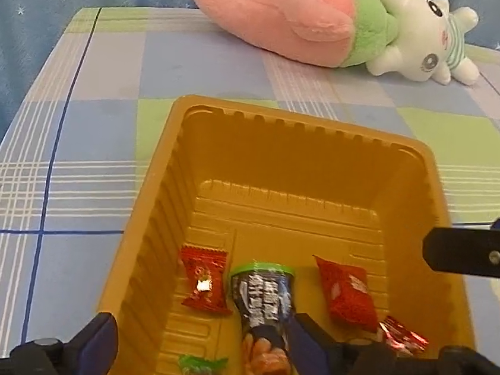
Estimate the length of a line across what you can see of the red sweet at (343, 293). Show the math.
Real size ≈ 2.9 cm
Opposite edges: (325, 298), (367, 287)
Size in pixels = √((367 - 325)² + (298 - 287)²) = 43 px
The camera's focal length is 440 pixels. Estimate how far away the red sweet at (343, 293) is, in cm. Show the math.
Distance from the camera = focal length · real size / size in pixels = 440 · 2.9 / 43 = 29.7 cm
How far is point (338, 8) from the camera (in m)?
0.431
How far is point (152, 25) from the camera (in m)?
0.581
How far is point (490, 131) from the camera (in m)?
0.467
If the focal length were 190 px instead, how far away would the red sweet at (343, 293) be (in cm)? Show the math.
Distance from the camera = focal length · real size / size in pixels = 190 · 2.9 / 43 = 12.8 cm
